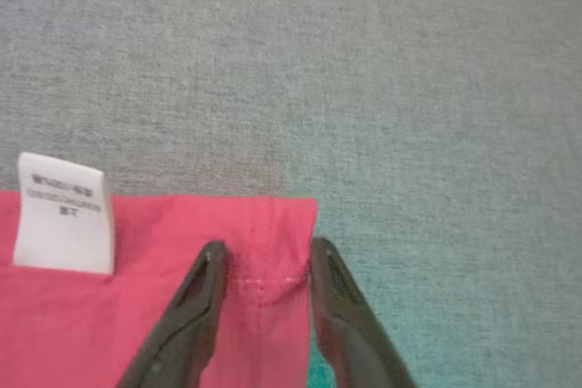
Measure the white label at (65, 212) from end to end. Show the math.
Actual size: about 2.6 cm
Endpoints: (20, 211), (112, 215)
Size in pixels = sqrt((112 - 20)^2 + (215 - 211)^2) = 92 px
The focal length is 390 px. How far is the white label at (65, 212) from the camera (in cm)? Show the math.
Distance = focal length * actual size / size in pixels = 390 * 2.6 / 92 = 11.0 cm
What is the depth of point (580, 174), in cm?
15.8
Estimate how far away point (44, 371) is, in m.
0.103
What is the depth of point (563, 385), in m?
0.132
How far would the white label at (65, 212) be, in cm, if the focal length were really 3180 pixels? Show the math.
Distance = focal length * actual size / size in pixels = 3180 * 2.6 / 92 = 89.9 cm
